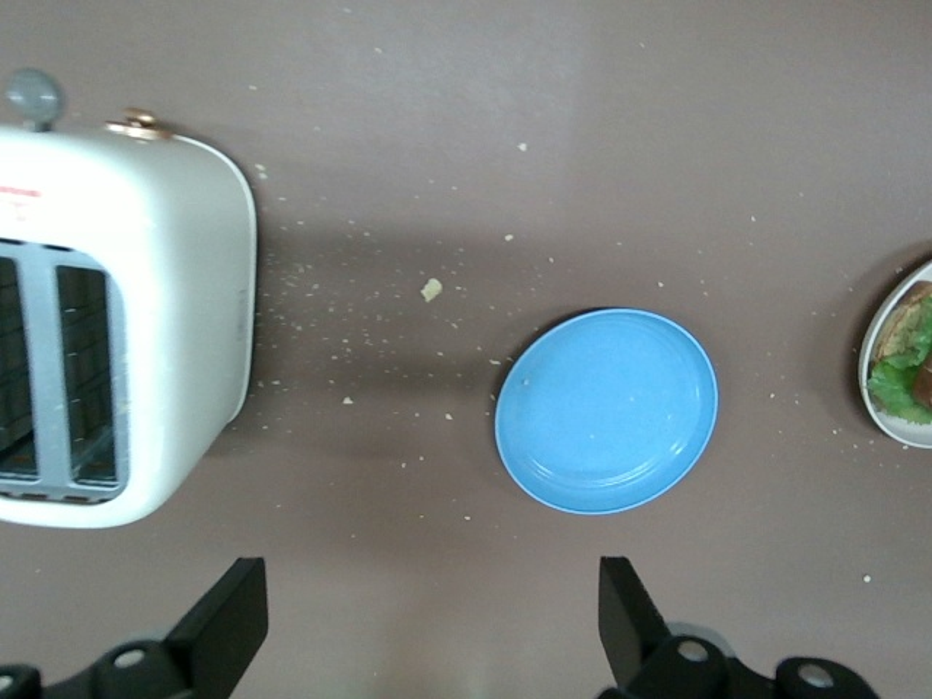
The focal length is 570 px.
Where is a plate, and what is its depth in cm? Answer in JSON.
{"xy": [606, 411], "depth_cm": 50.9}
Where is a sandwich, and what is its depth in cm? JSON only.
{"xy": [900, 356], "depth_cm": 48.4}
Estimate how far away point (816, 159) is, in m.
0.45
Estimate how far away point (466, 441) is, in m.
0.51
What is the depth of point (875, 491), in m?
0.57
